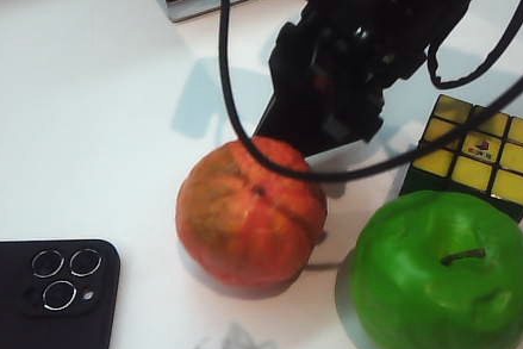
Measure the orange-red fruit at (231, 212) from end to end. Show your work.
Real span ≈ 6.9 cm
Edges: (182, 186), (309, 255)
Span in the image = √((309 - 182)² + (255 - 186)²) = 145 px
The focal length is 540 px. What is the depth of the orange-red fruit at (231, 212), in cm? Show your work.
Distance from the camera = focal length · real span / span in the image = 540 · 6.9 / 145 = 25.7 cm
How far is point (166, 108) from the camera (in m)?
0.363
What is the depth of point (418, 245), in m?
0.224
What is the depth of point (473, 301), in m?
0.208
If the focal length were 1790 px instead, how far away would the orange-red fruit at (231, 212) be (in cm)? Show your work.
Distance from the camera = focal length · real span / span in the image = 1790 · 6.9 / 145 = 85.2 cm
